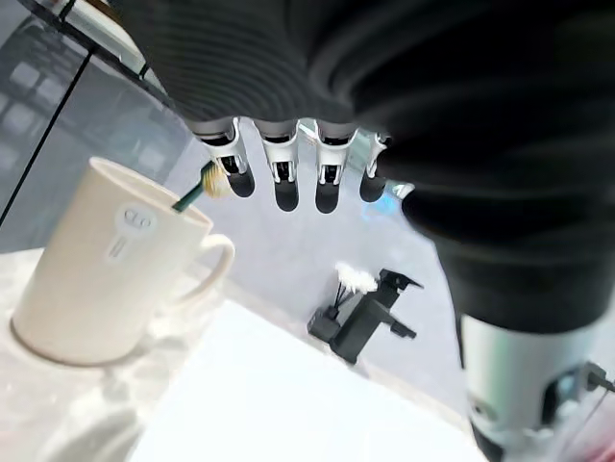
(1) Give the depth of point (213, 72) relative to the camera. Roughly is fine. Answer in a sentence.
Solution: The depth of point (213, 72) is 3 inches.
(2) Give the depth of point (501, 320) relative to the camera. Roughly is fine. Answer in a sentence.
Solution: The depth of point (501, 320) is 3 inches.
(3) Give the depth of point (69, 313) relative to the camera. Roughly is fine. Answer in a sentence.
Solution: The depth of point (69, 313) is 7 inches.
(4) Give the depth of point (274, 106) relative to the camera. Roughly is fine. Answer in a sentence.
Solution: The depth of point (274, 106) is 3 inches.
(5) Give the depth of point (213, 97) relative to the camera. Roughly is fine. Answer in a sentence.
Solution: The depth of point (213, 97) is 3 inches.
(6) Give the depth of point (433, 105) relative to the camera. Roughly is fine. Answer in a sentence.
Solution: The depth of point (433, 105) is 2 inches.
